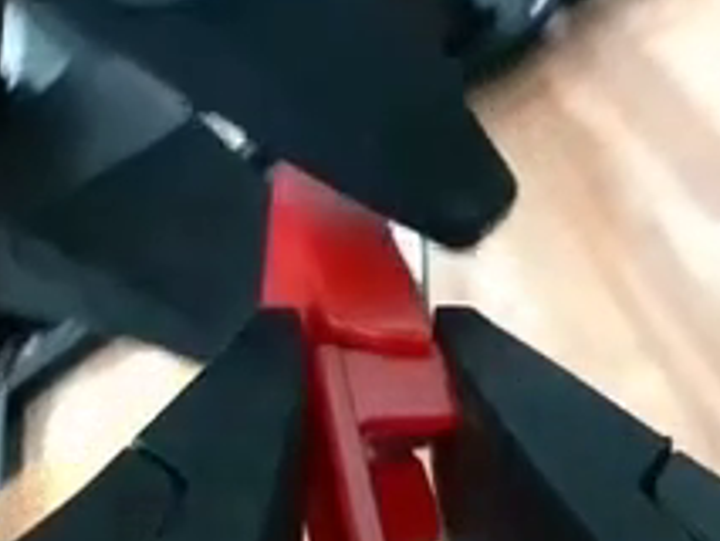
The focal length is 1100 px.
Prompt: Is the point at 704,177 or is the point at 356,309 the farther one from the camera?
Response: It's the point at 704,177.

Prompt: how far away is the point at 187,515 from the point at 218,512
Response: ~2 millimeters

Prompt: how far apart the point at 316,21 and the point at 356,309
Response: roughly 29 millimeters

Prompt: Which is the closer of the two, the point at 610,309 or the point at 316,21?
Response: The point at 316,21 is nearer the lens.

